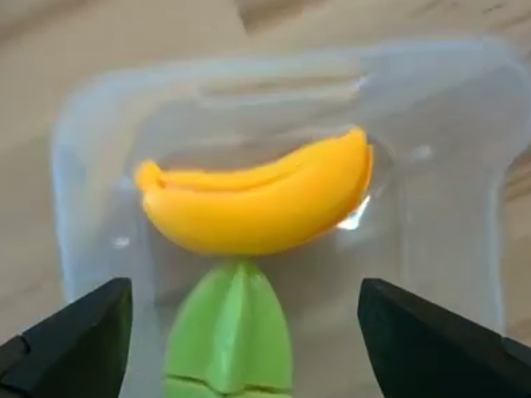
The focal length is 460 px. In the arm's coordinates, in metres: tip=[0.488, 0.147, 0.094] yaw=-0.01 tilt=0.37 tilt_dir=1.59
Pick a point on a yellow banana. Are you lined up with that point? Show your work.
Yellow banana: at (254, 204)
Going straight down, the gripper lands at: (244, 276)
Error right in the image ≈ 0.004 m
Error up in the image ≈ 0.027 m
Image right, in the arm's axes = (cos(yaw), sin(yaw)) = (cos(-0.01), sin(-0.01)) = (1.000, -0.010)
Image up, in the arm's axes = (-sin(yaw), cos(yaw)) = (0.010, 1.000)
Move = error right × image right + error up × image up = 0.004 × (1.000, -0.010) + 0.027 × (0.010, 1.000) = (0.004, 0.027) m
New position = tip + move = (0.488, 0.147) + (0.004, 0.027) = (0.492, 0.174) m
Length of the move = √(0.004² + 0.027²) = 0.027 m
Lined up (within 0.02 m)? 0.027 ≥ 0.02, so no
